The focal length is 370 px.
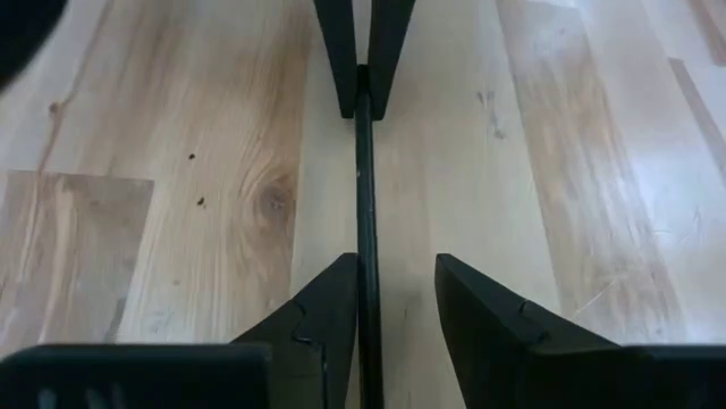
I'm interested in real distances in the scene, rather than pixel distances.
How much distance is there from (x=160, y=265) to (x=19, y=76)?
84 mm

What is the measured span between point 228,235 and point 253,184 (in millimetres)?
19

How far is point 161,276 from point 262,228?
3.1 centimetres

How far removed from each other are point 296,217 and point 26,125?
9.0 cm

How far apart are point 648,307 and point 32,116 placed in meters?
0.218

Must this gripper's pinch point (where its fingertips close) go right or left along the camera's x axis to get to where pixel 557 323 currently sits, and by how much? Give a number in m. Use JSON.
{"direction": "right", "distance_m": 0.025}

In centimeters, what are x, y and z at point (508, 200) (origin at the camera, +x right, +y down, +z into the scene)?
(5.3, -0.3, 13.6)

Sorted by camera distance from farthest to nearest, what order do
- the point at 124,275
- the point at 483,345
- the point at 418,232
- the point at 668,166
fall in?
the point at 668,166 > the point at 418,232 > the point at 124,275 > the point at 483,345

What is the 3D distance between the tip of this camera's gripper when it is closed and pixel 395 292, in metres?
0.009

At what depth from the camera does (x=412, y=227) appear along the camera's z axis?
0.410 ft

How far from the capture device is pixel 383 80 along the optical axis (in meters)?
0.124

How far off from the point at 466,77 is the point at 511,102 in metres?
0.022

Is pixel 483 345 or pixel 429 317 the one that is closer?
pixel 483 345

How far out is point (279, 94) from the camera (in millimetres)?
137

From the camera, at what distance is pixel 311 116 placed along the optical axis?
0.445 ft

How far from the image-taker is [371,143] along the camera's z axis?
129mm

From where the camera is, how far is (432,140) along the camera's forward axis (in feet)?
0.463

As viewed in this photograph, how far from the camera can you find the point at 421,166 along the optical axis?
135 mm

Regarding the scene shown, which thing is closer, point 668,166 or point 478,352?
point 478,352

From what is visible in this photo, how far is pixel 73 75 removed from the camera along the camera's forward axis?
0.411 feet

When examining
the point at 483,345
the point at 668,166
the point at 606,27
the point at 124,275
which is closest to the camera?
the point at 483,345

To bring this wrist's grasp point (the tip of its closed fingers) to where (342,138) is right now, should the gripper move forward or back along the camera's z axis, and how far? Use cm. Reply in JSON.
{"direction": "forward", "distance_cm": 2.5}

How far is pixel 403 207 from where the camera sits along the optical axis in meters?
0.127

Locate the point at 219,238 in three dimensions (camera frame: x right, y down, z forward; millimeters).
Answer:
(-45, 9, 112)

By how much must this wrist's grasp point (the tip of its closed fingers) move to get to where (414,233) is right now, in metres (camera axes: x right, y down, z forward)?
(0.006, -0.010, 0.015)

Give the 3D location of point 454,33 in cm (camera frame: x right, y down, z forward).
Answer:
(4.1, -8.0, 16.7)

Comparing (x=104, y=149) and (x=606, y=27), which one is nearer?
(x=104, y=149)
